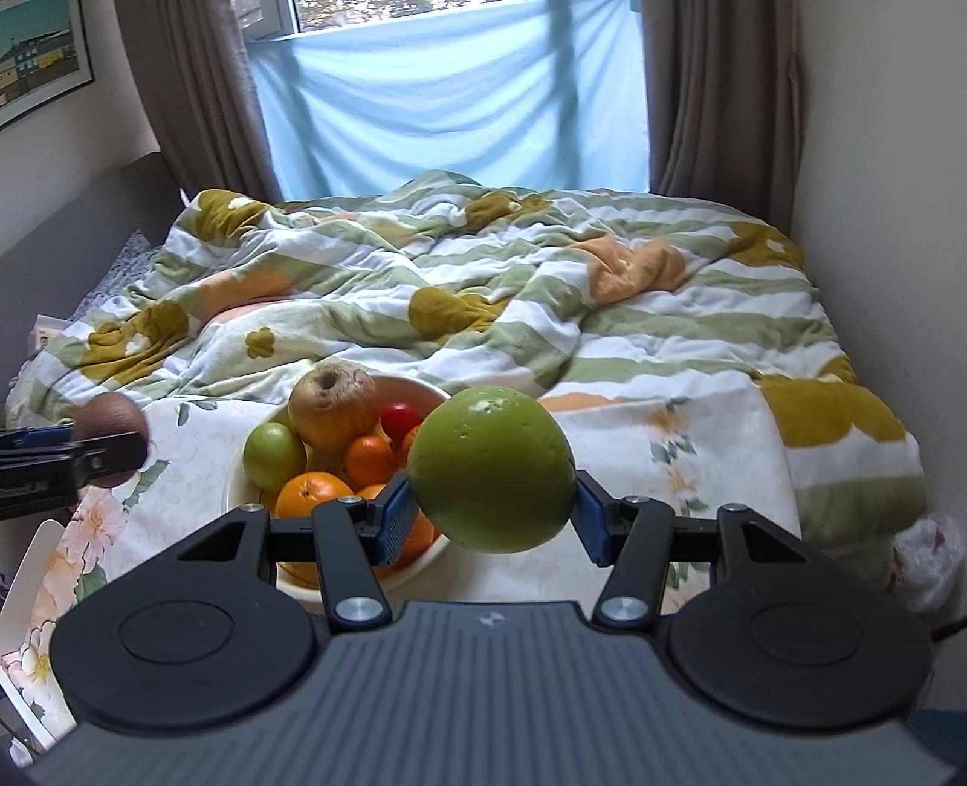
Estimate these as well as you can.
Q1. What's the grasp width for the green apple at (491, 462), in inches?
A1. Close to 1.7 inches.

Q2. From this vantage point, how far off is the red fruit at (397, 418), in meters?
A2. 0.331 meters from the camera.

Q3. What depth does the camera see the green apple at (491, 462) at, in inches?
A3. Looks like 4.4 inches.

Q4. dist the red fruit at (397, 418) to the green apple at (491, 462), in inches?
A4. Straight line: 9.0 inches.

